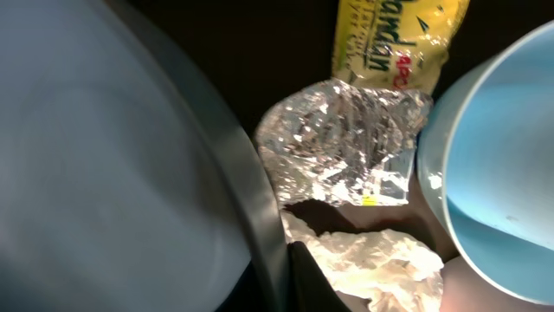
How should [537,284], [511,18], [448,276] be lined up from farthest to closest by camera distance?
[448,276], [511,18], [537,284]

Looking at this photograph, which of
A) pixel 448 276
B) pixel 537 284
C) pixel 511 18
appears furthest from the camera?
pixel 448 276

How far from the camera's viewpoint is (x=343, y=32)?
0.14 metres

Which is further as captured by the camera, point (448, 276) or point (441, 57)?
point (448, 276)

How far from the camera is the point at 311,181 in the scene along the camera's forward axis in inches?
5.79

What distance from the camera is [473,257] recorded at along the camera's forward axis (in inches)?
4.60

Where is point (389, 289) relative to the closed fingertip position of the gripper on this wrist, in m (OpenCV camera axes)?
(0.056, 0.033, 0.046)

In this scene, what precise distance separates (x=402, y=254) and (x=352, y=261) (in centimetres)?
2.7

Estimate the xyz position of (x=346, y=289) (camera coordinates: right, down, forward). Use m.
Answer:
(0.036, 0.071, 0.149)

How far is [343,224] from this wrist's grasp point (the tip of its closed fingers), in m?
0.08

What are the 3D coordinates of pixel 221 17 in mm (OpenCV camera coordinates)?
(-30, -71, 143)

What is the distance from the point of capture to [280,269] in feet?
0.23

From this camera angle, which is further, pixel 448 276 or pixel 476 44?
pixel 448 276

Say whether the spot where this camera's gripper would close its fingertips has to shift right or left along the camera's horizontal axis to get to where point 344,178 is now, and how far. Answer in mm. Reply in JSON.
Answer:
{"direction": "right", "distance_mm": 35}

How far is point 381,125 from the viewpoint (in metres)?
0.14

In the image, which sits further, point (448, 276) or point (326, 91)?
point (448, 276)

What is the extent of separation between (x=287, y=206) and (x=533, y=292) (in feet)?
0.38

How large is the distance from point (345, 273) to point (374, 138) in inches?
2.80

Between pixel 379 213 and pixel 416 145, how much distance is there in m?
0.04

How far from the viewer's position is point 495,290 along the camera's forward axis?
169 mm

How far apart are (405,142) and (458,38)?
0.202 ft

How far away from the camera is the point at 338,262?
144mm

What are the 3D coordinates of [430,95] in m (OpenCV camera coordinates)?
(0.079, -0.032, 0.145)

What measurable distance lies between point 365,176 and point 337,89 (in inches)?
1.85

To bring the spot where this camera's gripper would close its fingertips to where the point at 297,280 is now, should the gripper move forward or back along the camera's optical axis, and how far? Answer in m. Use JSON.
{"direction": "back", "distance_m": 0.029}

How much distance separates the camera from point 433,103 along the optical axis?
0.15 m

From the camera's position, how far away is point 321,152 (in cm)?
14.1
